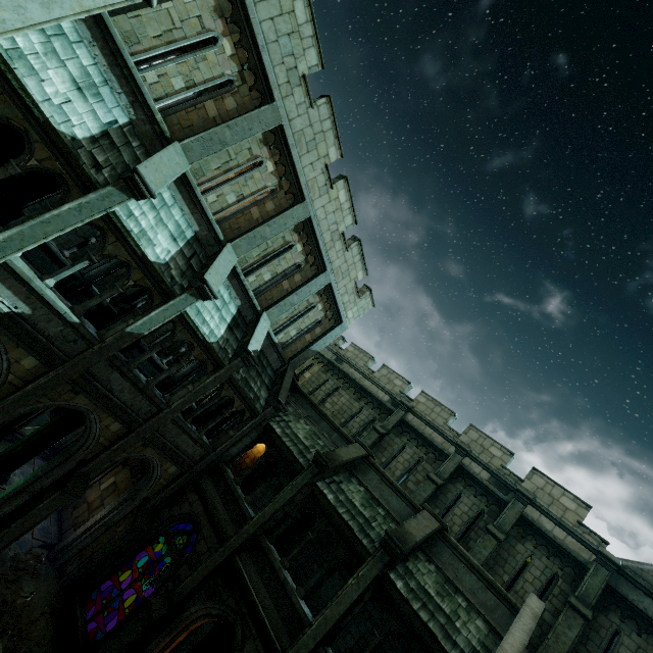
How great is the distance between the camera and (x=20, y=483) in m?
9.66

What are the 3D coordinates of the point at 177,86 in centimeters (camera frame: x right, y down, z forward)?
(-402, -646, 877)

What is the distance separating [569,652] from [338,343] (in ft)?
55.7

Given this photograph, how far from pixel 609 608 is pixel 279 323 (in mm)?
15298

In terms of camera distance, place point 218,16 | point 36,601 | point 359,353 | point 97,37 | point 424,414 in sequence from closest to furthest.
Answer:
1. point 97,37
2. point 218,16
3. point 36,601
4. point 424,414
5. point 359,353

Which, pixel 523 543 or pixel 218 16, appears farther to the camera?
pixel 523 543

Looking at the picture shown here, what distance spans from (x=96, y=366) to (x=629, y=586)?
18367mm

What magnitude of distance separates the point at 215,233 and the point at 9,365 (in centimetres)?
645

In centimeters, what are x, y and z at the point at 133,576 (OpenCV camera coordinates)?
(-863, 1118, 1458)

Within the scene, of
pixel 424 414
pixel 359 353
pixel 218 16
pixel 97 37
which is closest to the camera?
pixel 97 37

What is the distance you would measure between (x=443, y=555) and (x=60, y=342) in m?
12.8

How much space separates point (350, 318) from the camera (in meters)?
16.8

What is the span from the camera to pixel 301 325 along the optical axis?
49.9ft

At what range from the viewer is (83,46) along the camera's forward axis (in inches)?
286

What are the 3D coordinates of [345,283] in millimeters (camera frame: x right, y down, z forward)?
(893, -2052, 15453)

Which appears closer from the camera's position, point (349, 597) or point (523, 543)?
point (349, 597)

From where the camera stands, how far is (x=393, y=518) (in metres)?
11.3

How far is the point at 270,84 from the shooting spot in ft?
32.5

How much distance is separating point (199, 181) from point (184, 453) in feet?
31.7

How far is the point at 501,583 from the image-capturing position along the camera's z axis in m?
12.0

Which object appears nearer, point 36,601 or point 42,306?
point 42,306

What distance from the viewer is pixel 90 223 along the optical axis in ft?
26.1

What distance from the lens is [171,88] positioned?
28.6 ft
